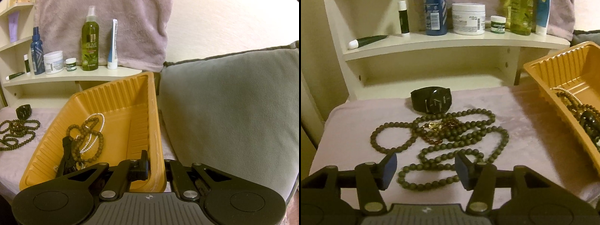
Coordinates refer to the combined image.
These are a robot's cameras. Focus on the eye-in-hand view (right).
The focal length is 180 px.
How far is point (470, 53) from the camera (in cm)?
37.9
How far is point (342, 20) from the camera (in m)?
0.258
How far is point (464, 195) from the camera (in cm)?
16.6
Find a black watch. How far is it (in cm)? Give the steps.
Pixel: (432, 103)
Edges: (411, 100), (451, 100)
Size in the image = 451 − 411 = 40 px
Physical size ≈ 6.1 cm
Distance from the camera = focal length × physical size / size in the image = 180 × 6.1 / 40 = 27.4 cm
